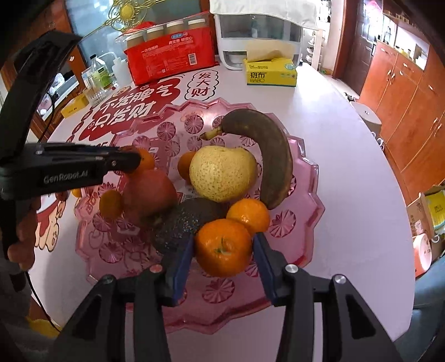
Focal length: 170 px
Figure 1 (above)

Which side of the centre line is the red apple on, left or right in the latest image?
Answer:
left
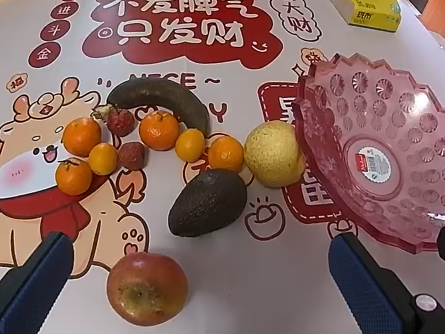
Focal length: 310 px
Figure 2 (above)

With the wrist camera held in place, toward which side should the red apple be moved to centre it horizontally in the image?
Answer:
right
